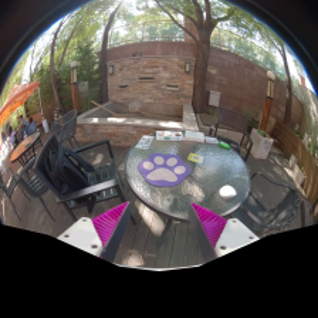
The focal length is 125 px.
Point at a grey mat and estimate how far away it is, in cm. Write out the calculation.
Location: (168, 168)
Edge pixels: (139, 170), (189, 170)
Span in the image = 189 - 139 = 50 px
True span ≈ 26.2 cm
Depth = focal length × true span / span in the image = 125 × 26.2 / 50 = 65.5 cm
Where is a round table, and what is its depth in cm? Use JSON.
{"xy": [213, 192], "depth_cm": 53.4}
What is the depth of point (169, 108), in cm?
338.8
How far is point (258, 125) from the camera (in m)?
2.828
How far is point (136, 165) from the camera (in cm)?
67.3
